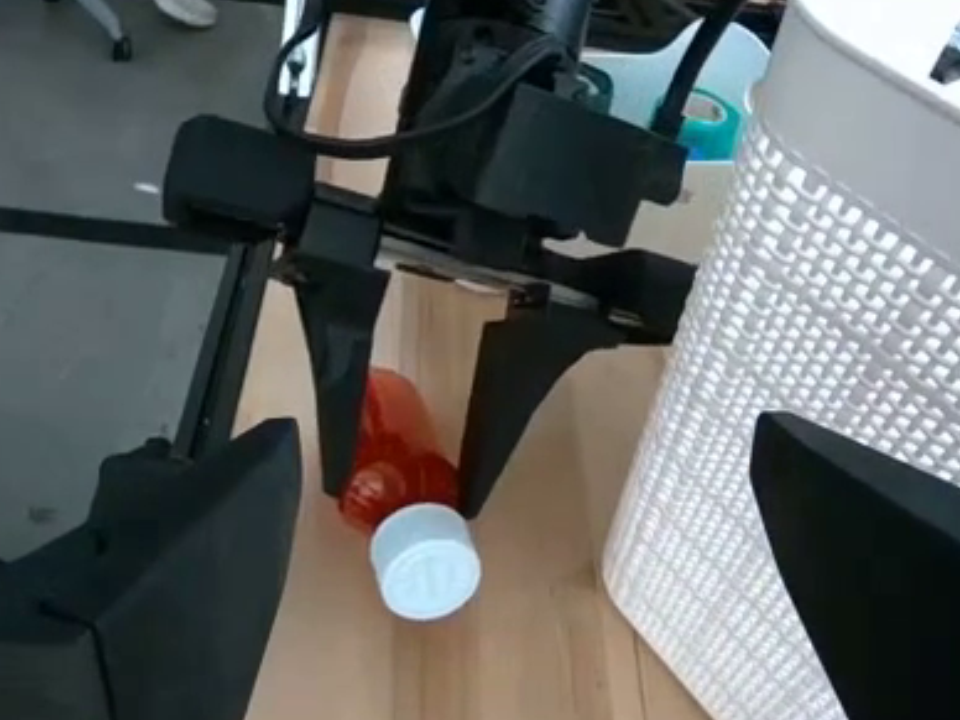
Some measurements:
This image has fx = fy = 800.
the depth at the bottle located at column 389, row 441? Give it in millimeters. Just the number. 277
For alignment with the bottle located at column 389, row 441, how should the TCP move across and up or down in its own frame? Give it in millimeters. 37 to the left, then 78 down
